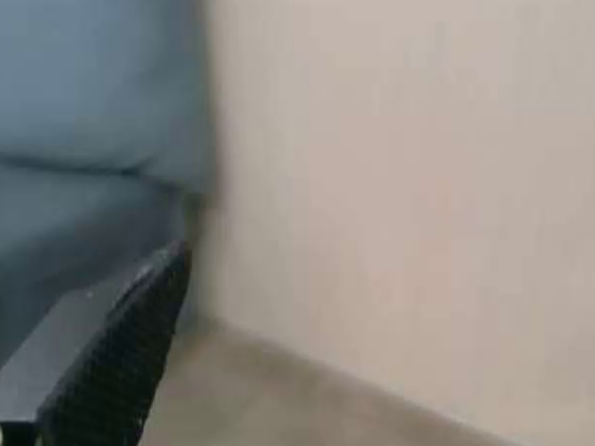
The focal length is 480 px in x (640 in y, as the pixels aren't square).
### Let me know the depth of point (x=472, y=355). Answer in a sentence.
The camera depth at point (x=472, y=355) is 0.79 meters.

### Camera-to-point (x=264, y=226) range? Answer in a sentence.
Measured from the camera, point (x=264, y=226) is 0.96 meters away.

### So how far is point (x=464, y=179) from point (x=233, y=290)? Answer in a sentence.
A string stretched from point (x=464, y=179) to point (x=233, y=290) would measure 0.56 meters.

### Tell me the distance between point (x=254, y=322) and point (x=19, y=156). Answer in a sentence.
In the real scene, point (x=254, y=322) and point (x=19, y=156) are separated by 0.51 meters, point to point.

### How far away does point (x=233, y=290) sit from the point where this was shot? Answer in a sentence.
Relative to the camera, point (x=233, y=290) sits at a depth of 1.07 meters.

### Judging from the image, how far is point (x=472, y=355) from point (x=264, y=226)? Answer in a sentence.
The distance separating point (x=472, y=355) and point (x=264, y=226) is roughly 0.44 meters.

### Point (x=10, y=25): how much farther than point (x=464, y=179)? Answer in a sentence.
The offset in depth of point (x=10, y=25) relative to point (x=464, y=179) is 0.24 meters.

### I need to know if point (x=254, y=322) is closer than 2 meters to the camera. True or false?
true

